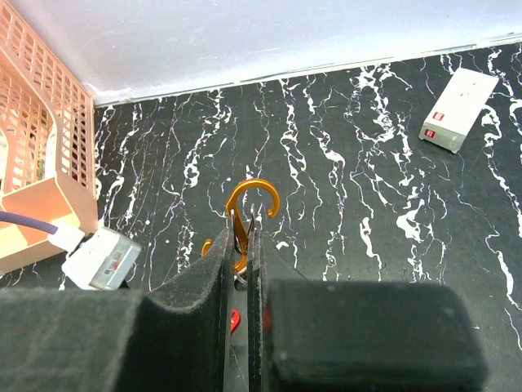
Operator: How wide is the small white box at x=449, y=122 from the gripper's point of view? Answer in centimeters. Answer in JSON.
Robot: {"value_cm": 5.4}
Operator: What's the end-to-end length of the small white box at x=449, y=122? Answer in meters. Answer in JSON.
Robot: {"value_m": 0.119}
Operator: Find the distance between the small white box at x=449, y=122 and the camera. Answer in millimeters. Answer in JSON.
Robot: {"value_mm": 411}
